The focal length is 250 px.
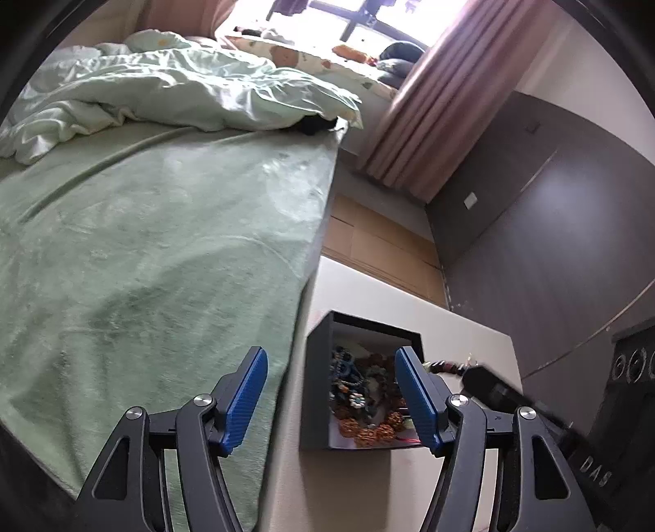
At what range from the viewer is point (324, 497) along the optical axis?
15.8 centimetres

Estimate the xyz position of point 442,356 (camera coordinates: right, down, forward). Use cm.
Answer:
(15.7, 10.0, 31.7)

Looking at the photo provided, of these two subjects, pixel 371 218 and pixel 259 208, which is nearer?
pixel 259 208

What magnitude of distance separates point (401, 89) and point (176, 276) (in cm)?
151.7

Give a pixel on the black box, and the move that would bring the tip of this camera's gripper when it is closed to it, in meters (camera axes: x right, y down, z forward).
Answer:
(324, 393), offset (-0.004, 0.045, 0.042)

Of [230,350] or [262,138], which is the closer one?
[230,350]

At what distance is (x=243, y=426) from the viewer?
0.077 m

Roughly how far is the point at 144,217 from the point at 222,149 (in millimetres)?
225

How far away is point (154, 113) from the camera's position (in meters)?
0.342

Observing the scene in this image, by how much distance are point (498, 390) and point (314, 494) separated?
0.168 meters

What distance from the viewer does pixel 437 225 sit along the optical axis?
1.490 meters

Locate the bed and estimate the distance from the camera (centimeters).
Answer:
[164, 253], 22.6 centimeters

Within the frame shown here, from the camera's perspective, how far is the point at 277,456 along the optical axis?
17.3 centimetres

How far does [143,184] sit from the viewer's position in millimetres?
263

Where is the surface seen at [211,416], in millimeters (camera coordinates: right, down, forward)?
(-40, 44, 70)

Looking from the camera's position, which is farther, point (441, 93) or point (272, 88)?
point (441, 93)

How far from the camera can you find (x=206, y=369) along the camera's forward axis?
0.613ft

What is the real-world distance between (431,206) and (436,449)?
179.9 centimetres

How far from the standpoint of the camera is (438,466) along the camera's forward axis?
8.36 inches

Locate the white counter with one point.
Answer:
[459, 327]
